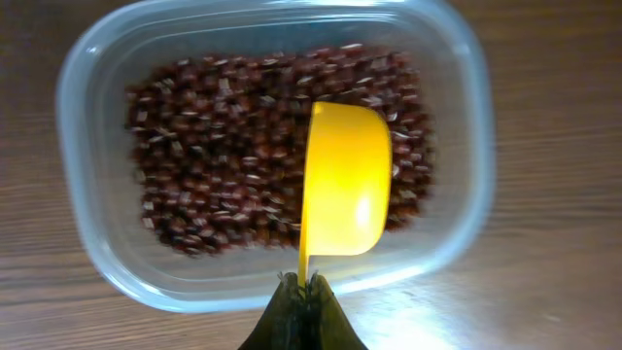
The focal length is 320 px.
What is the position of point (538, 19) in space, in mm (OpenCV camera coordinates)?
(155, -104, 210)

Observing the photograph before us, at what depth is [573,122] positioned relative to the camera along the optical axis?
216 millimetres

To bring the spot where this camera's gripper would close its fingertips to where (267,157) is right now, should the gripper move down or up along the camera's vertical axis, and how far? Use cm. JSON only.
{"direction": "up", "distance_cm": 4.2}

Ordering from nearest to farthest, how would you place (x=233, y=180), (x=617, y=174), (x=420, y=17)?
(x=233, y=180) < (x=420, y=17) < (x=617, y=174)

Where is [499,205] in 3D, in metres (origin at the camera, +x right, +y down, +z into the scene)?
(0.129, 0.021, 0.212)

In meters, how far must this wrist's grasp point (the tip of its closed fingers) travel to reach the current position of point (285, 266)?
0.105

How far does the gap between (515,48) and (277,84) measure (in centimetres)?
17.0

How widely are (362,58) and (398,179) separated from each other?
0.198ft

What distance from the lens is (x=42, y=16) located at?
6.83 inches

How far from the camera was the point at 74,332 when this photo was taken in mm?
183

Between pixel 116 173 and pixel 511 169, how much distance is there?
25.1 centimetres

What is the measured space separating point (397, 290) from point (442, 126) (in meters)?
0.110

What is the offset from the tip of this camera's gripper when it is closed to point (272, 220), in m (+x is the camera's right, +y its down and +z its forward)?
(-0.017, -0.013, 0.059)

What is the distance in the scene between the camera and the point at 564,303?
22.3cm

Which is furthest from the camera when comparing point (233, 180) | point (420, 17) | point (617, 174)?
point (617, 174)

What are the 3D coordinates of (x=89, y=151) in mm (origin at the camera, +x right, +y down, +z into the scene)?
(-125, -13, 180)

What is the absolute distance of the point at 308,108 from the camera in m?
0.148

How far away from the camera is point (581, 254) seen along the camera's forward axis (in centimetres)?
22.2

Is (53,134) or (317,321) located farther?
(53,134)

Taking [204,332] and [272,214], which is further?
[204,332]

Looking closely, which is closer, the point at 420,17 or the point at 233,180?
the point at 233,180

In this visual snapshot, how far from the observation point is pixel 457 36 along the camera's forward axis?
202 millimetres

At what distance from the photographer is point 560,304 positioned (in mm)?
222

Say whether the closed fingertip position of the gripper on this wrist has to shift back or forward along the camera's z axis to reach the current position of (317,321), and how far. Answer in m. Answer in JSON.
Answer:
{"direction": "back", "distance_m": 0.029}

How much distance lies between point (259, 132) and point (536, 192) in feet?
0.640

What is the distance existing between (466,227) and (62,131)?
0.254 meters

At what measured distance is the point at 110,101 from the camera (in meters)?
0.179
